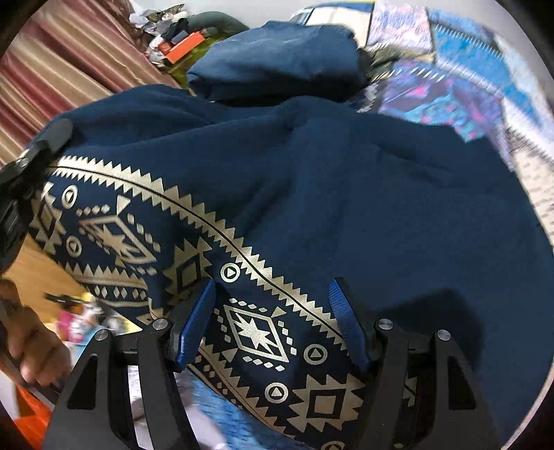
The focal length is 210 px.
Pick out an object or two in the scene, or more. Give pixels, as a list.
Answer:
- bedspread (460, 93)
- garment (346, 194)

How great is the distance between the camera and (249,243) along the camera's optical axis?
0.131m

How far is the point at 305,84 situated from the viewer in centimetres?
20.2

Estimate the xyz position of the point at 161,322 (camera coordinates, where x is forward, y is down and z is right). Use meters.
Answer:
(0.071, 0.037, -0.043)

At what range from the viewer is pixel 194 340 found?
0.245ft

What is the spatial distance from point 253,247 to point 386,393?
105 millimetres

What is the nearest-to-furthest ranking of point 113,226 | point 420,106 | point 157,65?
point 113,226 → point 420,106 → point 157,65

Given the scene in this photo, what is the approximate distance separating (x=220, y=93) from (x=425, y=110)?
0.883 feet

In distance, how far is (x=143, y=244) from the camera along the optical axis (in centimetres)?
9.9

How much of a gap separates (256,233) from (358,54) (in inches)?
9.12

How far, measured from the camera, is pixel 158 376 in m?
0.046

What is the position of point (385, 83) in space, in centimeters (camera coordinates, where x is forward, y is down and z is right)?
(20.5, -19.3, 15.2)

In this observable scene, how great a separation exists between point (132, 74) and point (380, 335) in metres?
1.925

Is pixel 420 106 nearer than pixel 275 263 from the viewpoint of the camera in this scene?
No

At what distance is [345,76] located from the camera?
178mm

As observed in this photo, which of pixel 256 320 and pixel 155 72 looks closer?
pixel 256 320

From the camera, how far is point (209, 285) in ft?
0.335

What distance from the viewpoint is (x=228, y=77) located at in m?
0.220
